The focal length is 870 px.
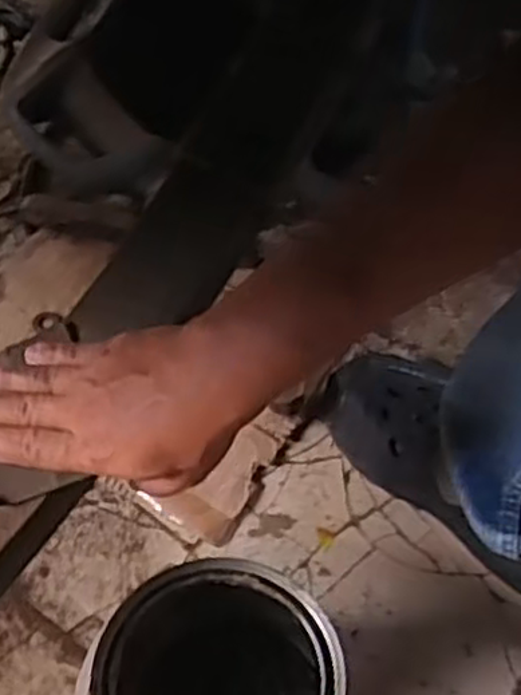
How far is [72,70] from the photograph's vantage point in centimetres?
89.3

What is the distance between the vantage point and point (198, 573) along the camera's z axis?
54.4 cm

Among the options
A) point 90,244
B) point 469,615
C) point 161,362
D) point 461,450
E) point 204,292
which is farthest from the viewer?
point 90,244

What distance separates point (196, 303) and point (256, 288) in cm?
13.4

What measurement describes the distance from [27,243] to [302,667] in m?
0.506

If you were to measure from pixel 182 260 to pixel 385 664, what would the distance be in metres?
0.347

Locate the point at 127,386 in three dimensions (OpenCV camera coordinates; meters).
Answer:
(-0.067, 0.020, 0.441)

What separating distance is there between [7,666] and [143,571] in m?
0.127

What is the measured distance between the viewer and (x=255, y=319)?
0.405m

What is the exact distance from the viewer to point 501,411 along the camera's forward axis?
56.9 cm

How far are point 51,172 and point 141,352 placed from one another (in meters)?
0.537

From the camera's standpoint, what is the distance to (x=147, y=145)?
0.889 meters

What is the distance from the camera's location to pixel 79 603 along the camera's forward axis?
2.240 ft

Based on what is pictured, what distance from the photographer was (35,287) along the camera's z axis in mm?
848

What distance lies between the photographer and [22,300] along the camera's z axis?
0.838 meters

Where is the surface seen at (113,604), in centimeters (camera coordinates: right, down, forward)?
(-11.8, 20.7, 68.4)

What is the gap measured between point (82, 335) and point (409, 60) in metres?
0.470

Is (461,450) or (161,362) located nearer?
(161,362)

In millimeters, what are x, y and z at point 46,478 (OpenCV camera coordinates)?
(-117, 71, 467)

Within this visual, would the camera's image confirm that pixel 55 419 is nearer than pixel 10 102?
Yes

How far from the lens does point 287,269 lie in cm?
40.7

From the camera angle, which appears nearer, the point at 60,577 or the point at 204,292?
the point at 204,292

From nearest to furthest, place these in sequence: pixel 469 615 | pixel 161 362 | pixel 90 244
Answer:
pixel 161 362, pixel 469 615, pixel 90 244
